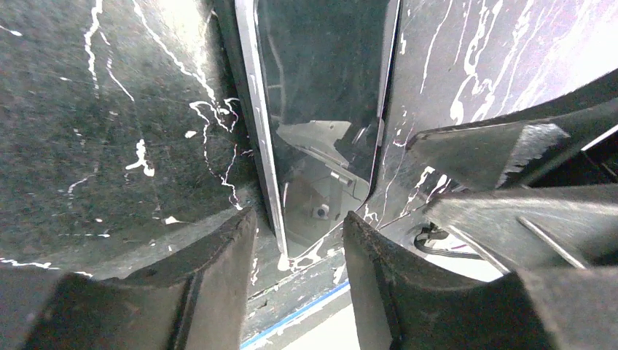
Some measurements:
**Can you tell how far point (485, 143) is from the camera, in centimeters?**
~16.1 cm.

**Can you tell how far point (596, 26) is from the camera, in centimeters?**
~30.3 cm.

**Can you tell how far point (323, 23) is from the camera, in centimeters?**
~11.1 cm.

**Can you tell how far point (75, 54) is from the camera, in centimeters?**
~8.5 cm.

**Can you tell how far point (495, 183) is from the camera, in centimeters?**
~17.8 cm.

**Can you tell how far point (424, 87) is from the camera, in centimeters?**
~19.3 cm.

